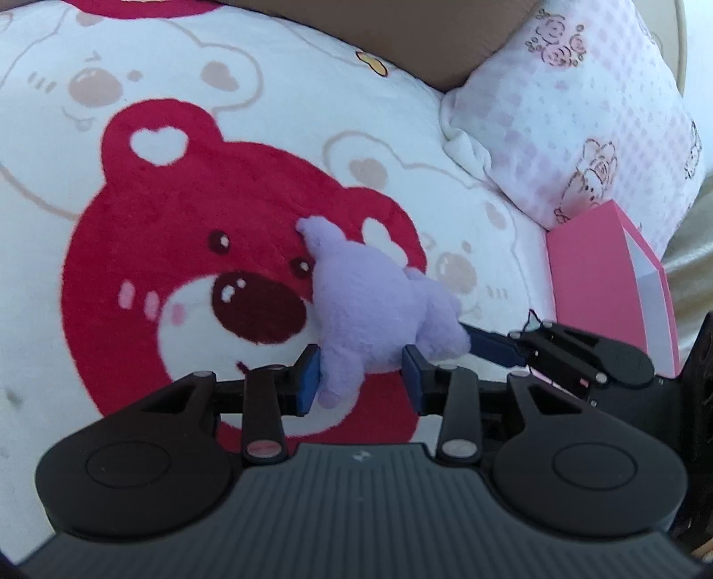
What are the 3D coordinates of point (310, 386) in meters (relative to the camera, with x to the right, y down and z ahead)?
(-0.018, 0.041, 0.117)

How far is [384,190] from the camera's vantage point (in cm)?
25.2

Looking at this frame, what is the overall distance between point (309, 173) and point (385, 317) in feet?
0.392

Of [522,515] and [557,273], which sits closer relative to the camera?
[522,515]

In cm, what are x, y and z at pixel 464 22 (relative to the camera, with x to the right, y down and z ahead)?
(10.9, -26.4, 26.2)

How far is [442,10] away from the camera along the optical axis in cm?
24.9

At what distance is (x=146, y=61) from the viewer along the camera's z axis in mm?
172

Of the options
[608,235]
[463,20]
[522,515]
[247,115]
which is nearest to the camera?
[522,515]

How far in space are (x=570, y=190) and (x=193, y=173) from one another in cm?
39.8

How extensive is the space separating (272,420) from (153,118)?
20.1 cm

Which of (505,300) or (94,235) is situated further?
(505,300)

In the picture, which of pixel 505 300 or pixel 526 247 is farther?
pixel 526 247

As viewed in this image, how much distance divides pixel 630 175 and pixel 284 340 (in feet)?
1.719

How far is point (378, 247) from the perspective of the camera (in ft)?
0.765

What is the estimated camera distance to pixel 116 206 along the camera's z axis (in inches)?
5.65

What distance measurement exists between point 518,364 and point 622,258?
219 mm

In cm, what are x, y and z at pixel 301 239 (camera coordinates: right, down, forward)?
(-3.6, -2.1, 19.9)

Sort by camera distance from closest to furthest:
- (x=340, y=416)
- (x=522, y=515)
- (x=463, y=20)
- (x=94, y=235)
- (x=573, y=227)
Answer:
(x=522, y=515) → (x=94, y=235) → (x=340, y=416) → (x=463, y=20) → (x=573, y=227)

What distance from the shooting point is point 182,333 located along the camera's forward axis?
0.145 m

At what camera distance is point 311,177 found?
0.219 meters

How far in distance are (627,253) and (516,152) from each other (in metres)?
0.163

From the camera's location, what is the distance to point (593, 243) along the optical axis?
0.314 m

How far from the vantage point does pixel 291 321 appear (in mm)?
179
